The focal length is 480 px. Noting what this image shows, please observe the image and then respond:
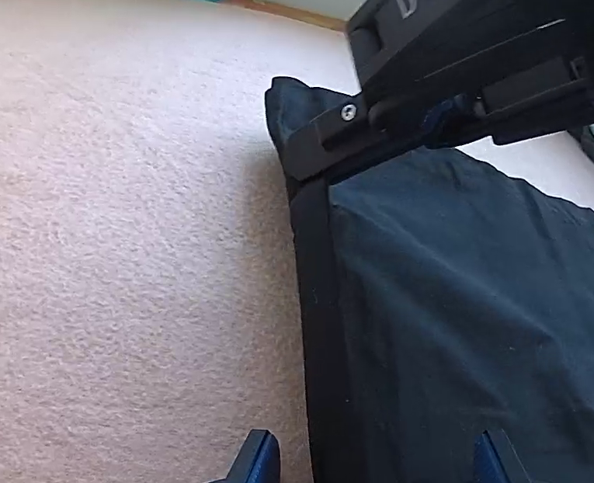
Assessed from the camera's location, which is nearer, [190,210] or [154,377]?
[154,377]

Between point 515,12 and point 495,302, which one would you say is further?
point 495,302

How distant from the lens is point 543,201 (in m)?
0.268

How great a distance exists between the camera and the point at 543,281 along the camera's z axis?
0.683ft

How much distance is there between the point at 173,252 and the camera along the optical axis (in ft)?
0.567

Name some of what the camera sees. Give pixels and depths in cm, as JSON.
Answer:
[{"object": "pink towel", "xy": [22, 235], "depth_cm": 15.6}]

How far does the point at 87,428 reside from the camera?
0.114m

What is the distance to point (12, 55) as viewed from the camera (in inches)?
10.08

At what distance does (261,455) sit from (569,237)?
22.9 centimetres

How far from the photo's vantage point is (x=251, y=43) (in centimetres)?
36.0

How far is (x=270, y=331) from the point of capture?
6.25 inches

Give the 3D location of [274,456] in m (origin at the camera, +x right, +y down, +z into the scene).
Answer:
(-0.007, 0.055, 0.114)

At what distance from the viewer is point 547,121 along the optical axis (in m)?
0.147

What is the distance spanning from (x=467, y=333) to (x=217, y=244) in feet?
0.328

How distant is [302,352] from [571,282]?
0.501ft

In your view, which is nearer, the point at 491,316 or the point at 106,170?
the point at 491,316

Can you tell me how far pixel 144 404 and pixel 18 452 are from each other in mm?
41

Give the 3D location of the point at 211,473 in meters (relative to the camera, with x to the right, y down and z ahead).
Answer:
(-0.025, 0.061, 0.116)
